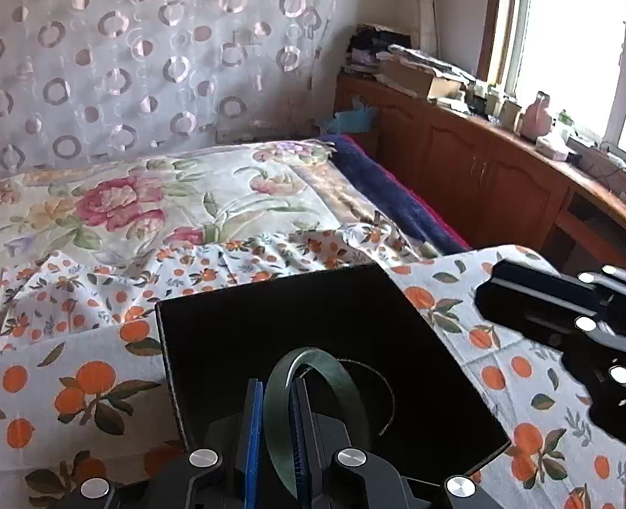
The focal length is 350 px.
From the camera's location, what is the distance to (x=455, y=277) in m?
0.304

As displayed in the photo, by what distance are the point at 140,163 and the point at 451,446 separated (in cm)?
120.1

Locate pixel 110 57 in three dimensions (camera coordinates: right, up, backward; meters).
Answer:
(-0.964, 1.042, -1.358)

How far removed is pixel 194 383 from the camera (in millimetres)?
175

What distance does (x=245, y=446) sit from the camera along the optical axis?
3.08 inches

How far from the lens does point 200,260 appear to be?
27.54 inches

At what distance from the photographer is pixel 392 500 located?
58 mm

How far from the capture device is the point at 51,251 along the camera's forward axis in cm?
66.2

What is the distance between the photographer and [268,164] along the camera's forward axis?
3.740 ft

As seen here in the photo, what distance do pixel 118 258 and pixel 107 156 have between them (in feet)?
4.295

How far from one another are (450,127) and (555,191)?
0.568m

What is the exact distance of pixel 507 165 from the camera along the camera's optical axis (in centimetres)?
121.7

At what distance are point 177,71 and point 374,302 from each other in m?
1.866

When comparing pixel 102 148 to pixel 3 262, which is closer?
pixel 3 262

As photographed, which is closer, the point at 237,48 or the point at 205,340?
the point at 205,340

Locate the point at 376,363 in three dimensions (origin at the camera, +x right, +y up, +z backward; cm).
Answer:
(3.8, -6.3, -19.9)

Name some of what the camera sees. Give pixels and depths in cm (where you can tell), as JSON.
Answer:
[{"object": "dark green bangle", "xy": [316, 399]}, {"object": "open black box", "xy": [278, 312], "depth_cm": 18.8}]

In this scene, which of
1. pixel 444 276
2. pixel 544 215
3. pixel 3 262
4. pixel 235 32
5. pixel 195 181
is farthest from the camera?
pixel 235 32
